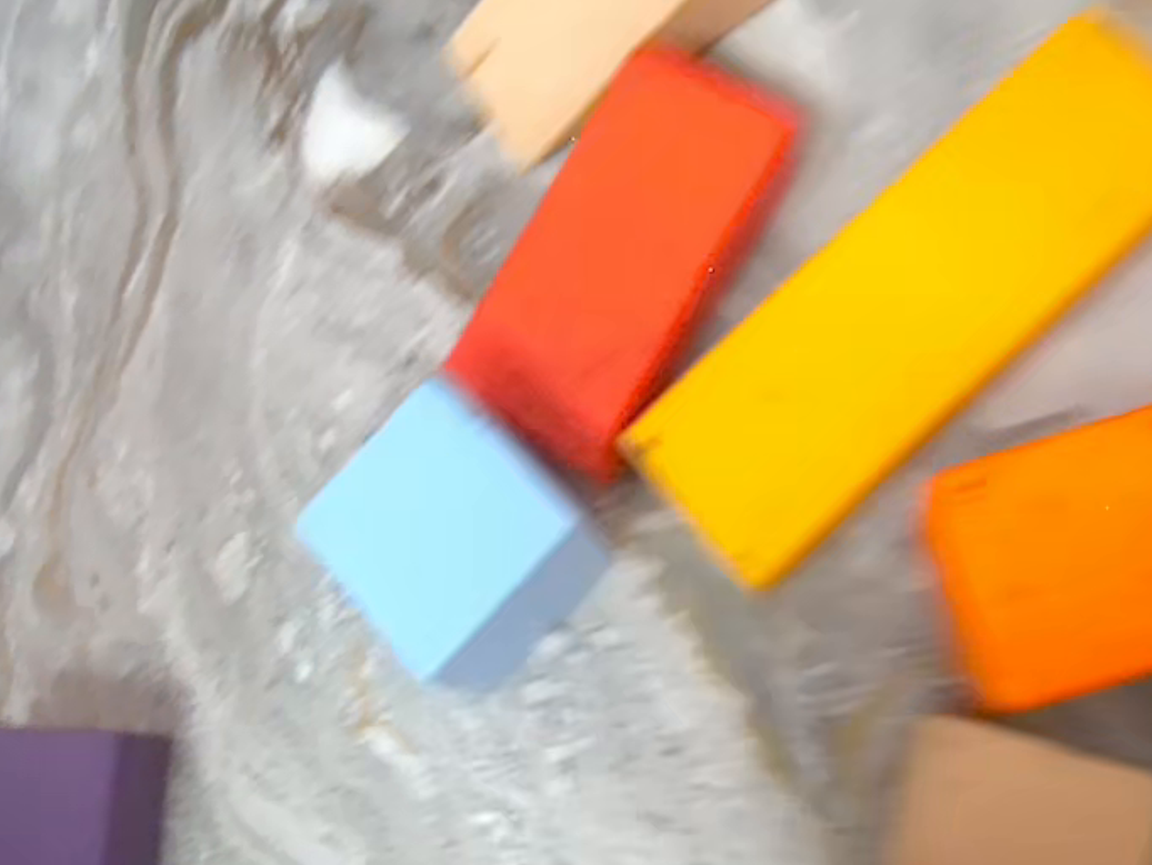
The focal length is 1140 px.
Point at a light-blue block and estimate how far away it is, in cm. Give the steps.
Position in the image: (463, 546)
Edge pixels: (372, 622), (534, 460)
Span in pixels = √((534 − 372)² + (622 − 460)²) = 229 px
Actual span ≈ 3.0 cm
Distance from the camera = focal length × actual span / span in pixels = 1140 × 3.0 / 229 = 14.9 cm
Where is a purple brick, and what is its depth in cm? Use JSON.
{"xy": [58, 793], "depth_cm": 17.7}
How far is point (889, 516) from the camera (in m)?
0.174
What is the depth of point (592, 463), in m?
0.170
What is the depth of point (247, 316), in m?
0.203
